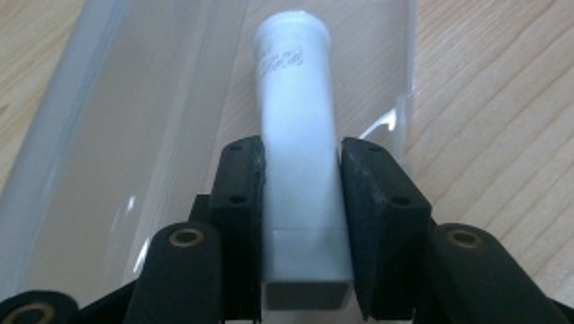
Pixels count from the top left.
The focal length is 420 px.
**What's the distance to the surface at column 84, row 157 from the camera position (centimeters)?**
16.7 centimeters.

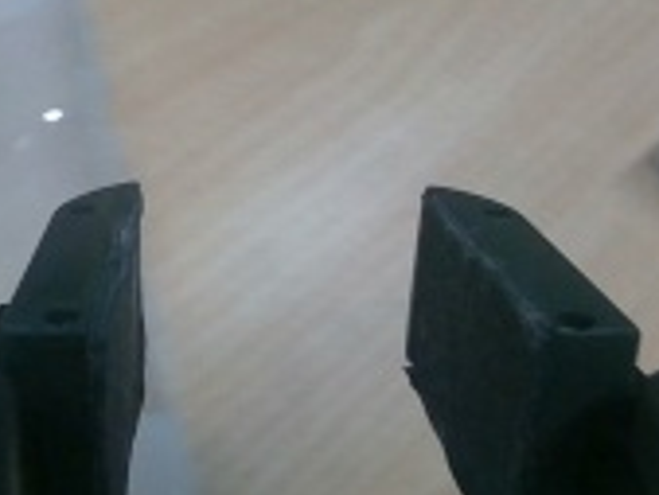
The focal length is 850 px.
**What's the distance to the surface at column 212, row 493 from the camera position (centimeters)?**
16.5 centimeters.

